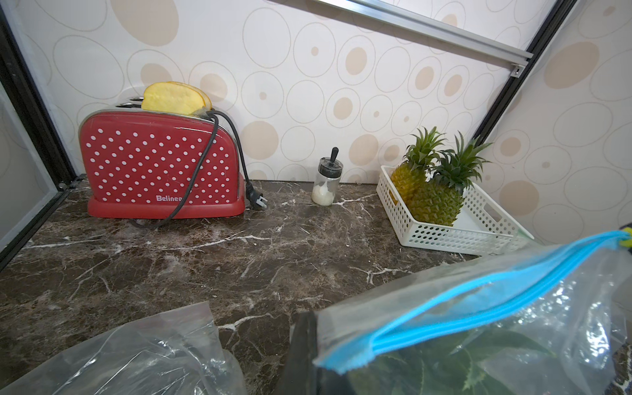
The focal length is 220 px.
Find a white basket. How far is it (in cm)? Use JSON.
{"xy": [477, 223], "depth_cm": 69.3}
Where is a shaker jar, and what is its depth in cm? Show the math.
Position in the image: (330, 166)
Edge pixels: (320, 204), (335, 147)
Size in the image = √((335 - 320)² + (204 - 147)²) = 59 px
True size ≈ 14.9 cm
Distance from the camera = focal length × true size / size in the image = 220 × 14.9 / 59 = 55.6 cm
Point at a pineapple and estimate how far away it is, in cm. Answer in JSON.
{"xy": [435, 204], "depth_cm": 52.1}
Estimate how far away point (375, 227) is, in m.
0.586
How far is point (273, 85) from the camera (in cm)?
54.5
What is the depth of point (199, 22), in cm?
44.0
